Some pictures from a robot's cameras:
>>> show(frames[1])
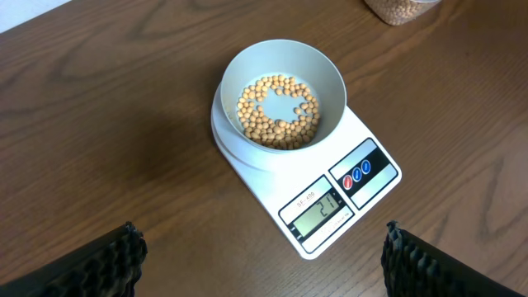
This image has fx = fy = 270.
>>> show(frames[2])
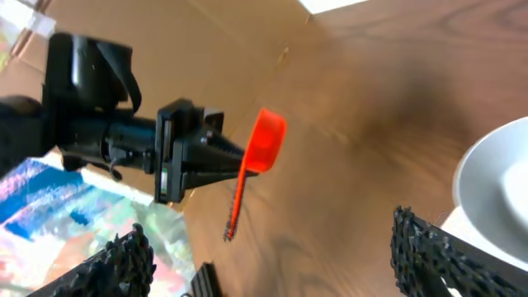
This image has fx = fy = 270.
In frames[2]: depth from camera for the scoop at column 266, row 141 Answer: roughly 250 millimeters
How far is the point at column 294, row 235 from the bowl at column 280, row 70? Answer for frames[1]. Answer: roughly 179 millimeters
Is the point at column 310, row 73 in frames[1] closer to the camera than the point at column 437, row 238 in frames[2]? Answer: no
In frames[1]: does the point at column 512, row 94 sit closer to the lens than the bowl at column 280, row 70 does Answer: no
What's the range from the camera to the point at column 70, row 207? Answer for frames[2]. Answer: roughly 833 millimeters
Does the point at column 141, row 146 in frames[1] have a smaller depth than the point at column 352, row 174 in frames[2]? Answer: yes
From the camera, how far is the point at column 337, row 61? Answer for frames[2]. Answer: roughly 621 millimeters
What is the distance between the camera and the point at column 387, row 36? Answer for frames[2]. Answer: roughly 526 millimeters
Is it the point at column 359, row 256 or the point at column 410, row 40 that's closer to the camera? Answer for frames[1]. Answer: the point at column 359, row 256
